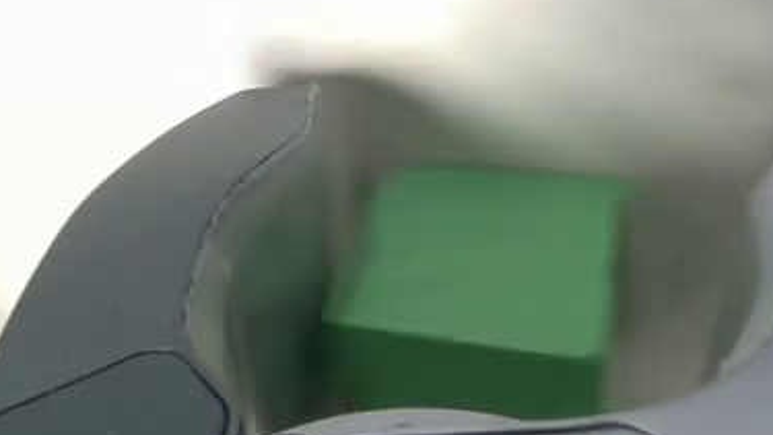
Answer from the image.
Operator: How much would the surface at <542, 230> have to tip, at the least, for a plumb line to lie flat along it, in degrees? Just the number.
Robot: 6
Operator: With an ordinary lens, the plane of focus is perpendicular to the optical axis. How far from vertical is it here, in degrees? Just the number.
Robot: 49
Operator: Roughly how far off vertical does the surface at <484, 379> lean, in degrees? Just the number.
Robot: 88
